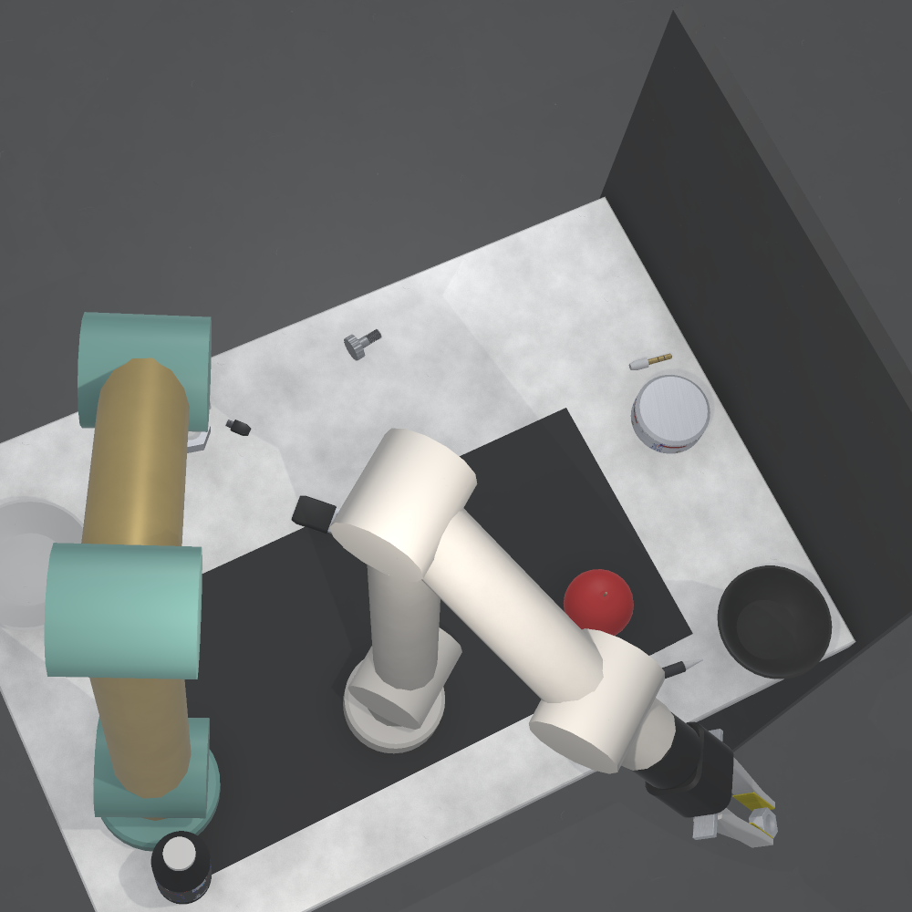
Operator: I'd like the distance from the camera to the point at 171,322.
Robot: 157 cm, roughly.
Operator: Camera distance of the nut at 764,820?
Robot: The camera is 169 cm from the nut at 764,820.
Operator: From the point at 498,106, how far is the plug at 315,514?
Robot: approx 122 cm
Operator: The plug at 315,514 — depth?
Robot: Roughly 206 cm from the viewpoint.
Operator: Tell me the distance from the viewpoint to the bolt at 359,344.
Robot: Around 212 cm.
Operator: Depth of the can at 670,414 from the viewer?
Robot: Roughly 212 cm from the viewpoint.
